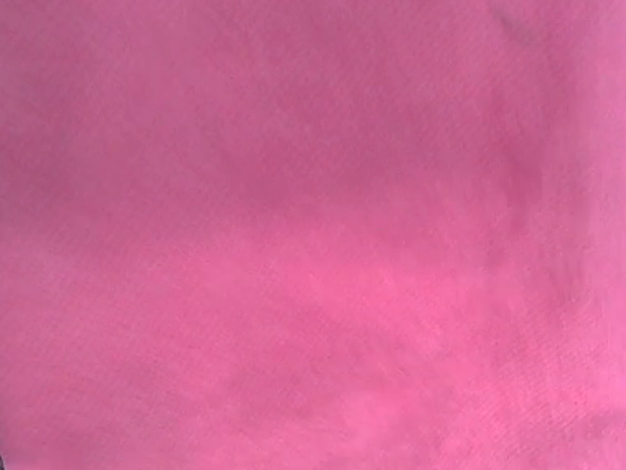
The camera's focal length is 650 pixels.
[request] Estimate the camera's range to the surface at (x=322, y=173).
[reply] about 11.0 cm
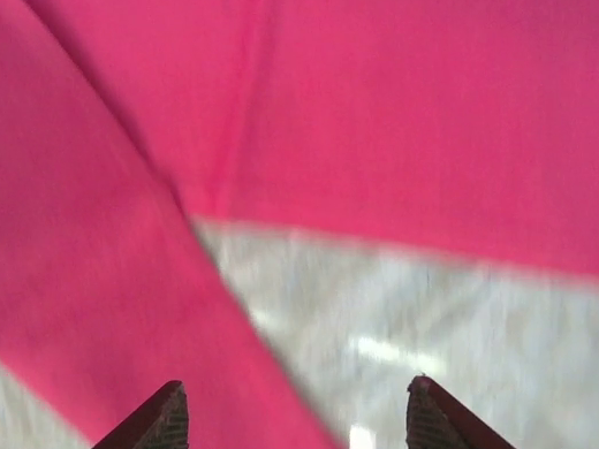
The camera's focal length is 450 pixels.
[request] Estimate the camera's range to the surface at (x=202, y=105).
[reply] about 23.8 cm
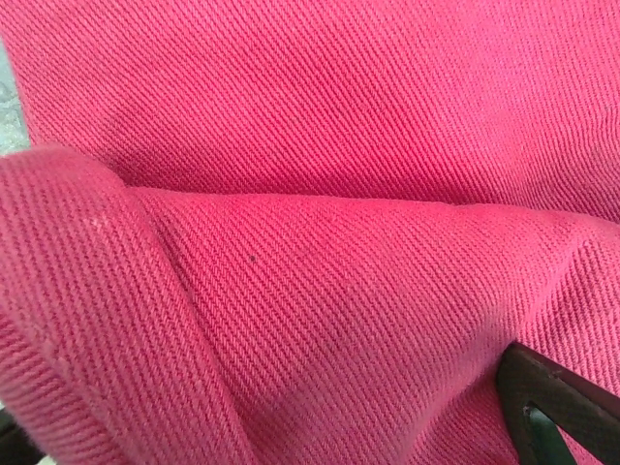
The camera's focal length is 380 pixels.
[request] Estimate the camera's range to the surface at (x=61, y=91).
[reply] about 9.0 cm
